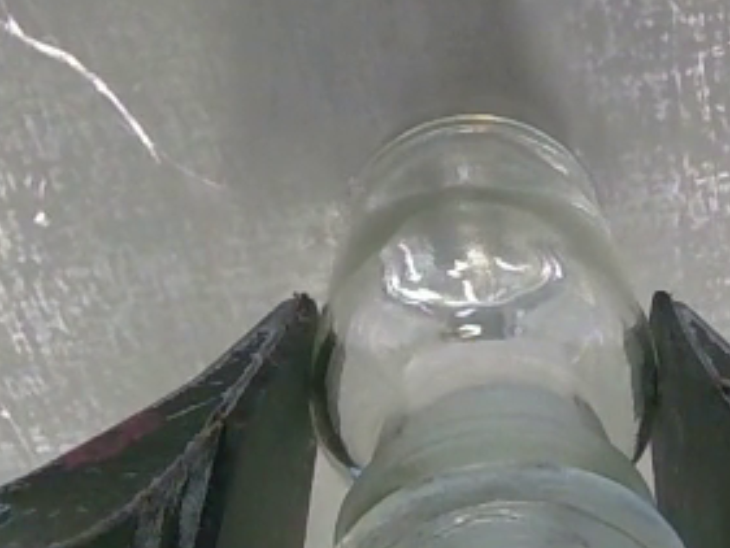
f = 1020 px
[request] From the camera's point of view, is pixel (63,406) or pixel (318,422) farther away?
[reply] Pixel (63,406)
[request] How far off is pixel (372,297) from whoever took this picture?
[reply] Around 133 mm
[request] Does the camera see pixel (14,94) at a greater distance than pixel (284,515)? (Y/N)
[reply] Y
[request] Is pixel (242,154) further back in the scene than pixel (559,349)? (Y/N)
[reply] Y
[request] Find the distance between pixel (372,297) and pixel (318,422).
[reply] Around 17 mm
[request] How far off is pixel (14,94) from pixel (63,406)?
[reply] Around 61 mm
